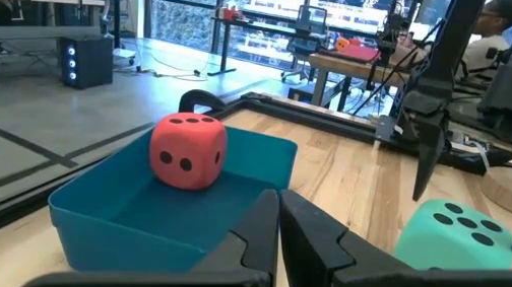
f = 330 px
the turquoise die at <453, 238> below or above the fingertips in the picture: below
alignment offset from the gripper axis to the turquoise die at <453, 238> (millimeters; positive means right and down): +162, +115
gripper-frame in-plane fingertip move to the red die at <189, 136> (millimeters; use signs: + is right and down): -84, +69
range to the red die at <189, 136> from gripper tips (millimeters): 296
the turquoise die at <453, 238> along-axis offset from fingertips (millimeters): 139
